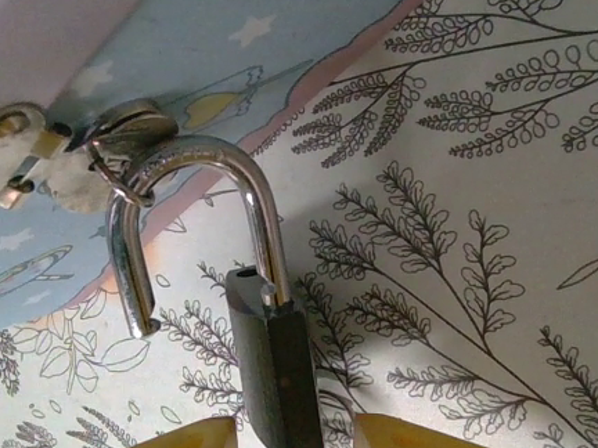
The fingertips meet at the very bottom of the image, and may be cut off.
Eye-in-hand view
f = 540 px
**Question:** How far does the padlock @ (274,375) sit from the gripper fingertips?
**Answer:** 1.3 cm

